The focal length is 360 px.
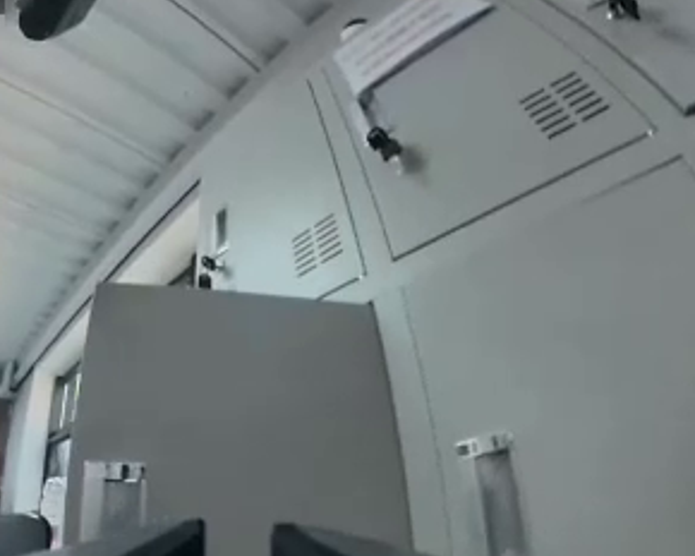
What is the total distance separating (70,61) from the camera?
1.198m

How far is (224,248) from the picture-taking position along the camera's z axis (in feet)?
1.775

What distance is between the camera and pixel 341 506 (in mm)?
231

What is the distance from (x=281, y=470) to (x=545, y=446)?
181mm

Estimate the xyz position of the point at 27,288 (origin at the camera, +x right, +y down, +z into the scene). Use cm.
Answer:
(-246.1, -1.3, 212.9)

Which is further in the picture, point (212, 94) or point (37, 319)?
point (37, 319)

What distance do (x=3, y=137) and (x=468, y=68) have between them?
6.808 feet

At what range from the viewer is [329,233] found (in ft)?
1.389

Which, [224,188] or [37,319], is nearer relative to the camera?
[224,188]

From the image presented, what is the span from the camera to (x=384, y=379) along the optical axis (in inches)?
12.23

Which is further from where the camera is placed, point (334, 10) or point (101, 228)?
point (101, 228)

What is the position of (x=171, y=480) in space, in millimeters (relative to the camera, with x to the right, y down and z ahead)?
(-108, 129, 188)

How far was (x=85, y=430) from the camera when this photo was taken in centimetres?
17.9

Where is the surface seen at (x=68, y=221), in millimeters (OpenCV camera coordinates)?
(-1690, -425, 1830)

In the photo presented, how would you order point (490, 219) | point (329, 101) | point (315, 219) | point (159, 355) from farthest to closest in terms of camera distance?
point (329, 101)
point (315, 219)
point (490, 219)
point (159, 355)

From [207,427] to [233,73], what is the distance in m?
1.713

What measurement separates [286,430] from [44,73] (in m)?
1.885

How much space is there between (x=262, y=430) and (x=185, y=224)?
175.3 centimetres

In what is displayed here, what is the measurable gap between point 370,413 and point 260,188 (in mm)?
393

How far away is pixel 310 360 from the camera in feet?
0.942

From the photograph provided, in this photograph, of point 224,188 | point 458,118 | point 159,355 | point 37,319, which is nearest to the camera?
point 159,355

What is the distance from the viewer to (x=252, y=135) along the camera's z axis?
63.0 centimetres

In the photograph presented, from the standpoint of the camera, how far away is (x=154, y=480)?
7.19 inches
